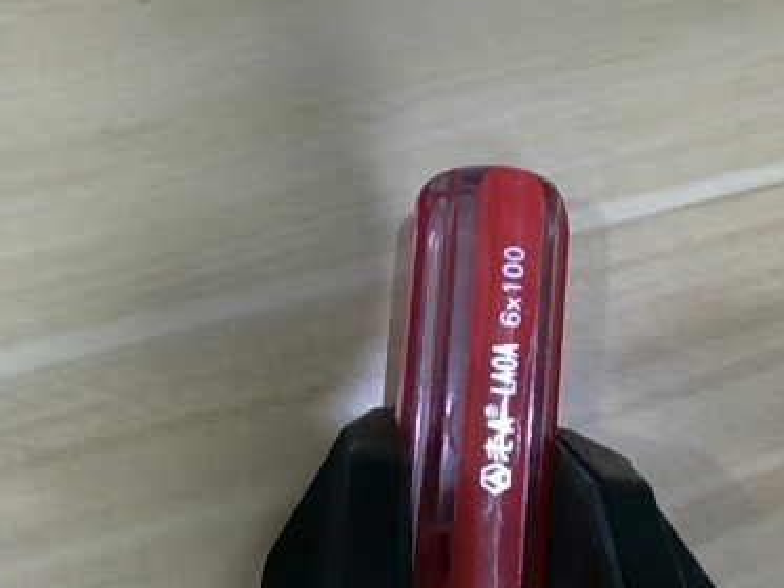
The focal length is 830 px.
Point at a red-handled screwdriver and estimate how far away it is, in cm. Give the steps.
Location: (480, 425)
Edge pixels: (394, 405), (555, 418)
Apparent size = √((555 − 394)² + (418 − 405)²) = 162 px
Actual size ≈ 2.2 cm
Distance from the camera = focal length × actual size / apparent size = 830 × 2.2 / 162 = 11.3 cm
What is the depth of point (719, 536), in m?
0.128
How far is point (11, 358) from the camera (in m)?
0.126
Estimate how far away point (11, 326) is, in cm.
12.6
